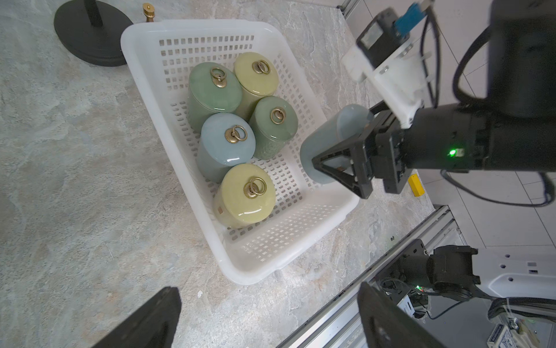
Input: Compare the white basket located at column 165, row 47 with the yellow block located at column 418, row 190: which one is closer to the camera?
Output: white basket
Input: Test: the green canister located at column 215, row 87 width greater than 4 cm?
Output: yes
Input: If I'm looking through this camera, how far away is the green canister located at column 215, row 87? I need it in cm.
Output: 29.0
